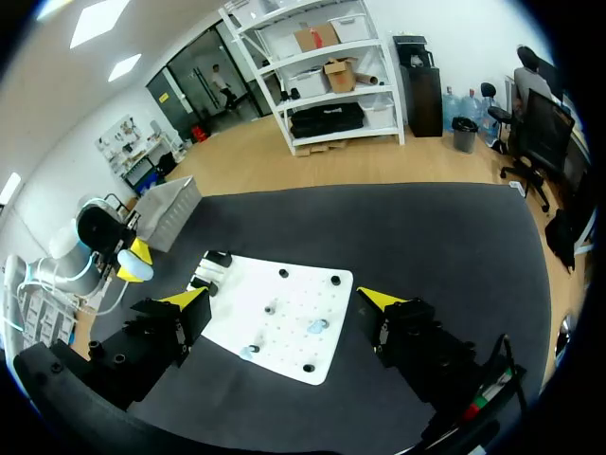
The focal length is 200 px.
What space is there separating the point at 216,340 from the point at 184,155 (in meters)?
4.637

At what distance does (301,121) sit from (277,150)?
1.787 feet

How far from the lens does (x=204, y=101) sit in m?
3.340

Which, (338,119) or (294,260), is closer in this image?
(294,260)

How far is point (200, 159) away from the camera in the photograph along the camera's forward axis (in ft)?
10.593

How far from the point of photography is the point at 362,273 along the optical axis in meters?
0.259

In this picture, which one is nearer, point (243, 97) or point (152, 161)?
point (243, 97)

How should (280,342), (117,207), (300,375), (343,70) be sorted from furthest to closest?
(117,207) → (343,70) → (280,342) → (300,375)

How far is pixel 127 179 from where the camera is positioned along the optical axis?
8.805 ft

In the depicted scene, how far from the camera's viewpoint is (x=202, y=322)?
0.087 metres

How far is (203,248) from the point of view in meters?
0.422

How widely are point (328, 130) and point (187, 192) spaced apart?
1.619 meters

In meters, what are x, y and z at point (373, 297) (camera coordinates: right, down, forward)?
(0.043, 0.039, 0.093)

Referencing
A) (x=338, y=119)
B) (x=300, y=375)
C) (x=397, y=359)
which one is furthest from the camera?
(x=338, y=119)

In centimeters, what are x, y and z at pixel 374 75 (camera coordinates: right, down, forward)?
(78.9, -136.8, 138.9)

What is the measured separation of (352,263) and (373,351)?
5.11 inches

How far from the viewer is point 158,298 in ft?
1.220

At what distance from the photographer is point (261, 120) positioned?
332.7 cm

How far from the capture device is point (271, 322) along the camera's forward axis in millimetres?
255

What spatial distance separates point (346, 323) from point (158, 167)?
4393 mm

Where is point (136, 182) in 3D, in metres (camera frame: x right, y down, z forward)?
(-2.753, -0.697, 2.781)

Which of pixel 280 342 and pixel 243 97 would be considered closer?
pixel 280 342

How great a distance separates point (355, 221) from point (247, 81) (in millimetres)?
3701
